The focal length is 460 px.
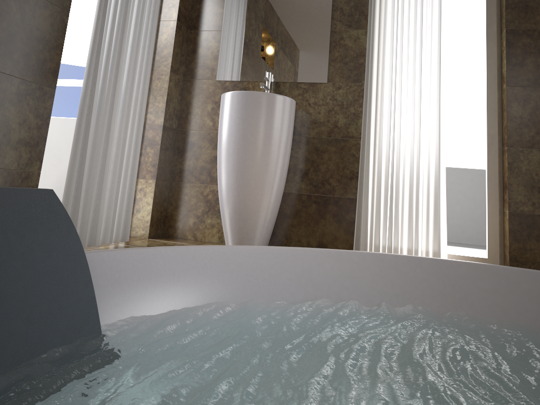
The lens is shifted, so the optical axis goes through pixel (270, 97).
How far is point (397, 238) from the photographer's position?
2595mm

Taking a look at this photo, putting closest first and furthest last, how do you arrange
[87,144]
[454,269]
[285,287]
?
[285,287], [454,269], [87,144]

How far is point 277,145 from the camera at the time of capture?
101 inches

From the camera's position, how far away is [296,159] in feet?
9.48

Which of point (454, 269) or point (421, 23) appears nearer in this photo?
point (454, 269)

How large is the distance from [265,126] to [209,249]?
4.58ft

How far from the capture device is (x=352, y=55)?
9.64ft

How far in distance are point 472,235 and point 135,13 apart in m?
4.19

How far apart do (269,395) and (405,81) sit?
7.74 feet

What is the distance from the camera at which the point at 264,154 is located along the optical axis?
2535mm

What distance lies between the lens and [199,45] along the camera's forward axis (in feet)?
10.6

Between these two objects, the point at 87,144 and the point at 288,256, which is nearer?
the point at 288,256

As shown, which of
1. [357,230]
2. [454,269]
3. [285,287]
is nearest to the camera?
[285,287]

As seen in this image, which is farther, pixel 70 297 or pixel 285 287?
pixel 285 287

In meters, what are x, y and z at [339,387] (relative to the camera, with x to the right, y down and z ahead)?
(0.11, 0.44, 0.69)

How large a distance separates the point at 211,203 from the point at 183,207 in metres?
0.19

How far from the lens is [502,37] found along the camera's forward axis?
9.21 ft

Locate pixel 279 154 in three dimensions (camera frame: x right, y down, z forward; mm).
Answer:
(52, 324, 2583)

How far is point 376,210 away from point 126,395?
223 centimetres

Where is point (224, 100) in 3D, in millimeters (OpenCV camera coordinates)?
(-265, 16, 2676)

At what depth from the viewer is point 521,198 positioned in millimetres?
2527

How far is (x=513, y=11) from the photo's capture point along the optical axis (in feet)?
9.00

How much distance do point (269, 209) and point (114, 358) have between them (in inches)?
73.3
